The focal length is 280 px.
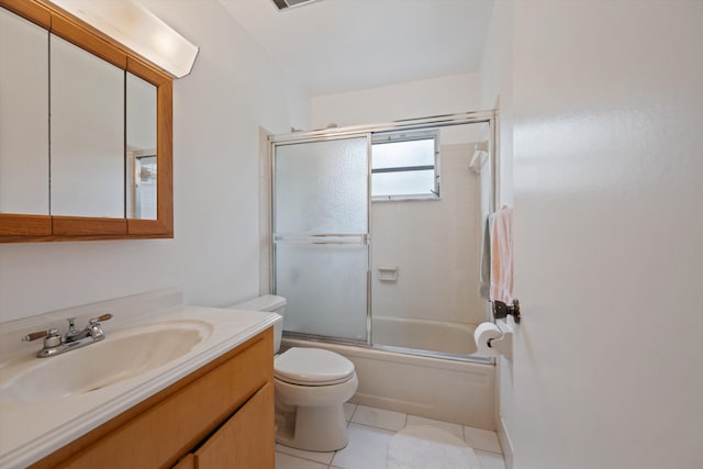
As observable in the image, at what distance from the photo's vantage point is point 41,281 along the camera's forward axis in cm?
89

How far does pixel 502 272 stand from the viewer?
4.35ft

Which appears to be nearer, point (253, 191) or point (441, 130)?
point (253, 191)

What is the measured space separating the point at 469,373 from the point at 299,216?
158 centimetres

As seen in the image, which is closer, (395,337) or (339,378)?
(339,378)

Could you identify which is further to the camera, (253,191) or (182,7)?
(253,191)

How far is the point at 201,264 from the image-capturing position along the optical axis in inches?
60.0

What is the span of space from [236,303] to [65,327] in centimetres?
89

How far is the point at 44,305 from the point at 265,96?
1.80m

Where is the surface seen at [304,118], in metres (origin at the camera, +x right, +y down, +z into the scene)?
(-0.46, -1.14, 2.74)

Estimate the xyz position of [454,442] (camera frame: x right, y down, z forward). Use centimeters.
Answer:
(58, 117, 157)

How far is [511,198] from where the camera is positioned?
1364 mm

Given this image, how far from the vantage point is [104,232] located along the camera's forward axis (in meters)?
1.00

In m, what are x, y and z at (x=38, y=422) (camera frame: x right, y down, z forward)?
(-0.57, 0.34, 0.51)

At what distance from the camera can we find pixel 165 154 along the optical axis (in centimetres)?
125

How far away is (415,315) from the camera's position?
2.59 m

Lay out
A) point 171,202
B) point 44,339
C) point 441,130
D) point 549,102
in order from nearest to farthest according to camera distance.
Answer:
point 549,102 → point 44,339 → point 171,202 → point 441,130

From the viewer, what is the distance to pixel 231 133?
1.76 meters

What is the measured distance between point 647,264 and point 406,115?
102 inches

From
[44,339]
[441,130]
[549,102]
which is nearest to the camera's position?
[549,102]

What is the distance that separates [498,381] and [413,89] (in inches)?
95.9

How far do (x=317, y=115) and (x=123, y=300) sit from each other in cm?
239

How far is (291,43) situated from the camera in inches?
80.5
